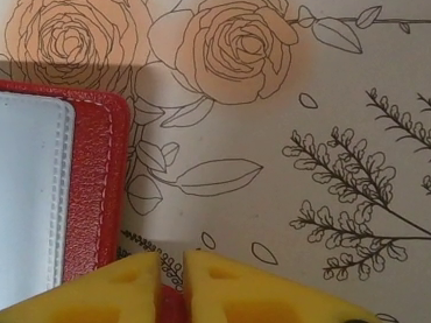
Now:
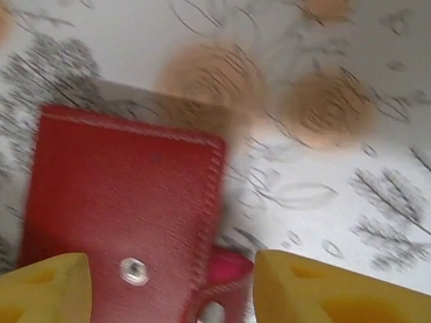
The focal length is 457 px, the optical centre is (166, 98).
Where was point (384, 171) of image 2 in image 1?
[332, 131]
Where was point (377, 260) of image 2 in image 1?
[328, 264]
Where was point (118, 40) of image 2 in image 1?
out of view
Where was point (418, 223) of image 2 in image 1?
[386, 205]
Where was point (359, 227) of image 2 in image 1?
[301, 219]
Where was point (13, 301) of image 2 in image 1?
on the gripper
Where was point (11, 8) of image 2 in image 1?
out of view
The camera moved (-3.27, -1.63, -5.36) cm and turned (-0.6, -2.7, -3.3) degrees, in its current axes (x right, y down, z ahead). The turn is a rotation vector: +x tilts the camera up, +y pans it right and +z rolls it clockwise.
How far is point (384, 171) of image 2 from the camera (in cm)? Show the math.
Same point in image 1: (332, 131)
Lens distortion: small
Without the rotation = (332, 131) rotated by (0.6, 2.7, 3.3) degrees = (355, 137)
Shift in y = 137 - 171 = -34 px
Pixels from centre = 137 - 98 = 39 px
Depth = (focal length * move down - pixels from centre * move ahead) / shift = (457 * (-1.63) - 39 * (-5.36)) / (-34) = (-744.91 - (-209.04)) / (-34) = -535.87 / (-34) = 15.8 cm
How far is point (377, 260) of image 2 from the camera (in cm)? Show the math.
Same point in image 1: (328, 264)
Lens distortion: small
Without the rotation = (328, 264) rotated by (0.6, 2.7, 3.3) degrees = (342, 271)
Shift in x = 342 - 377 = -35 px
Pixels from centre = 342 - 166 = 176 px
Depth = (focal length * move right - pixels from centre * move ahead) / shift = (457 * (-3.27) - 176 * (-5.36)) / (-35) = (-1494.39 - (-943.36)) / (-35) = -551.03 / (-35) = 15.7 cm
